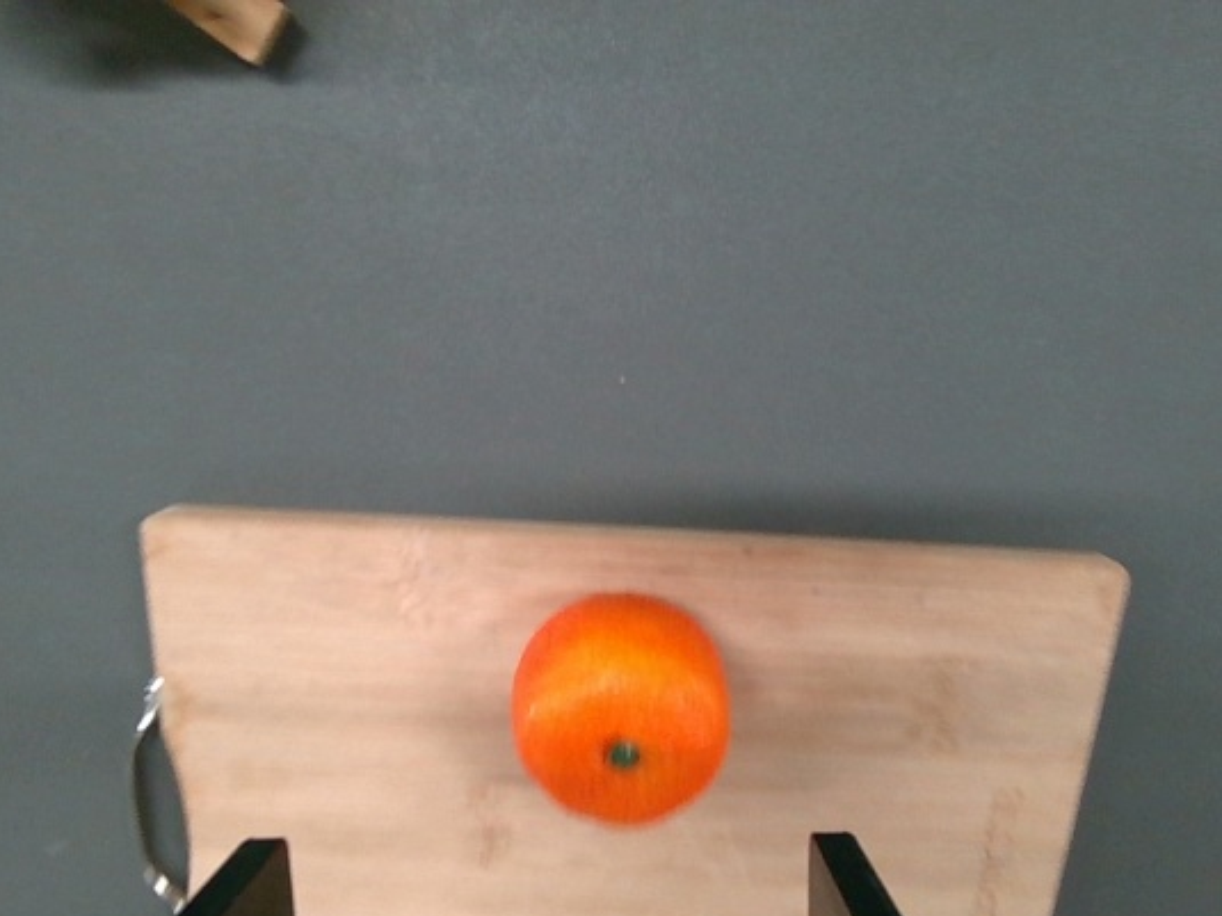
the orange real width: 2.5 in
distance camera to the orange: 9.9 in
